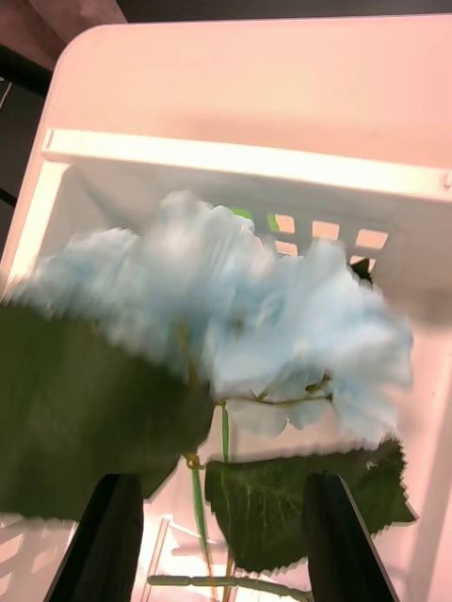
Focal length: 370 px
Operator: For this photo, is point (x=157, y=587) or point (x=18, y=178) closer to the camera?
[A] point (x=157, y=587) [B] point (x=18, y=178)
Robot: [A] point (x=157, y=587)
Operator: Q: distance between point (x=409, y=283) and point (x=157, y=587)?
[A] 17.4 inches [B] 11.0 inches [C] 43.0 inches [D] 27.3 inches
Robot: [B] 11.0 inches
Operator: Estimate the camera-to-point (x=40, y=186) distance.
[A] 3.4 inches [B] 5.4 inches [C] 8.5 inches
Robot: [C] 8.5 inches
